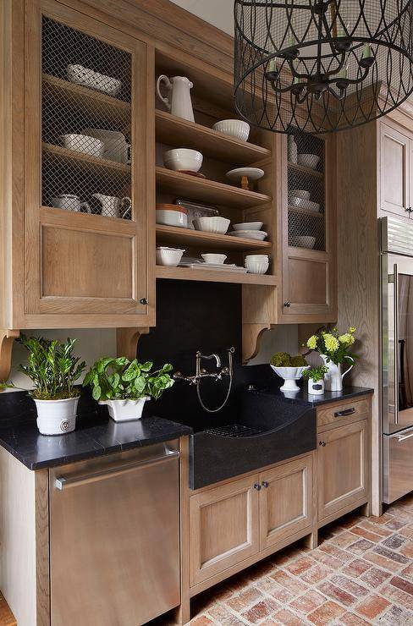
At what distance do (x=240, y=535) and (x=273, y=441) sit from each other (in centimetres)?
47

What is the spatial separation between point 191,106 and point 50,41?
77 centimetres

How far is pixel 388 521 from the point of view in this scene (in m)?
2.71

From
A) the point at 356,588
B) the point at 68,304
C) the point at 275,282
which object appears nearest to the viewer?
the point at 68,304

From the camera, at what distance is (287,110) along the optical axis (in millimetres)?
2650

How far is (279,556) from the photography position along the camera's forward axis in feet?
7.69

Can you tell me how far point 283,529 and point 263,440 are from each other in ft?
1.76

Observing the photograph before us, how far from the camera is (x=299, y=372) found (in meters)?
2.68

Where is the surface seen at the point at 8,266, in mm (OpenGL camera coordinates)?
(-732, 170, -1596)

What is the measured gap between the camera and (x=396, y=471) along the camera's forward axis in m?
2.83

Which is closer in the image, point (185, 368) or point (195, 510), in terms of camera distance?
point (195, 510)

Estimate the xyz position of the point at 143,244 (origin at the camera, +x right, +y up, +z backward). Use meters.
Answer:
(-0.28, 0.31, -1.92)

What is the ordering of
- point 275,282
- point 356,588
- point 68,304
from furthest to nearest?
point 275,282 → point 356,588 → point 68,304

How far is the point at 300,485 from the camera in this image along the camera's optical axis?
2357mm

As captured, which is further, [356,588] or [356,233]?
[356,233]

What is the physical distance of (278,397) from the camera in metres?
2.55

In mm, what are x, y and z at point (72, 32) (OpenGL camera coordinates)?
(-536, 1120, -1728)

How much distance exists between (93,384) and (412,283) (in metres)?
2.22

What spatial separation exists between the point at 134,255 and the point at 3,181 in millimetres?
577

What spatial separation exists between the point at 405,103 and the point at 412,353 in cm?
167

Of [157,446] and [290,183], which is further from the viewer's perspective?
[290,183]

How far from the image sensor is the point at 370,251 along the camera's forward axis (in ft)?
9.11

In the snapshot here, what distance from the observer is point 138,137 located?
1909mm
